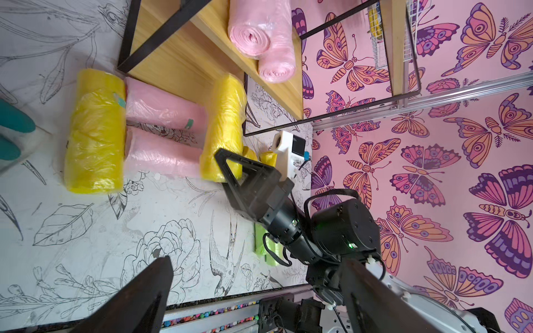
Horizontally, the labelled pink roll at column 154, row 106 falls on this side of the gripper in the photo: left
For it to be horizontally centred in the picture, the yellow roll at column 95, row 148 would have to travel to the right.
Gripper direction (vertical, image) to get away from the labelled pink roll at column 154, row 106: down.
